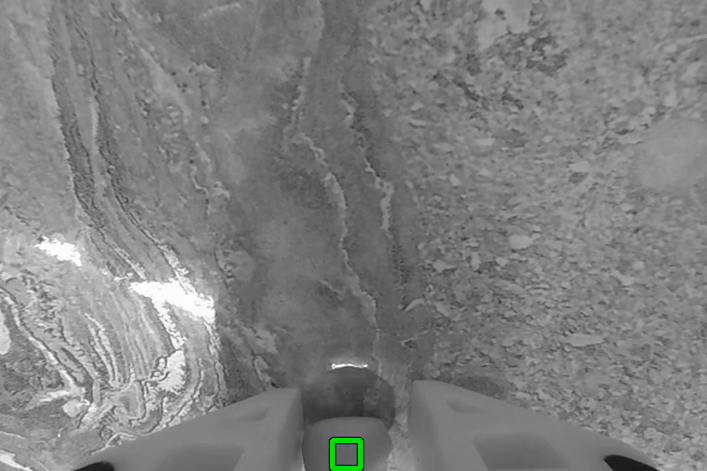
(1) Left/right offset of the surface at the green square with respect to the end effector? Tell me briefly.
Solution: Best guess: 0.2 centimetres left.
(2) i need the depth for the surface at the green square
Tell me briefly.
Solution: I'd estimate 8.8 centimetres.
